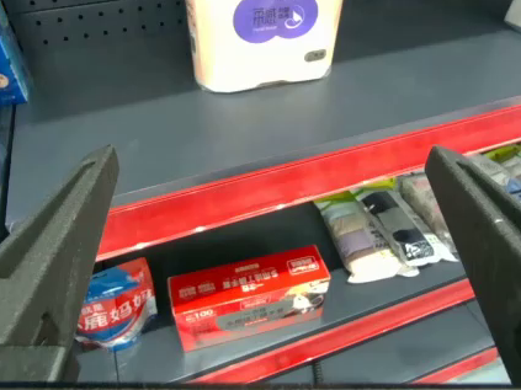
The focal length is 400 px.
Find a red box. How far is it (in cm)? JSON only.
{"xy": [243, 298], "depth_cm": 57.4}
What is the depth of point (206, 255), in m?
0.770
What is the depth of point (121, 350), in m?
0.639
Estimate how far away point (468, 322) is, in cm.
103.6
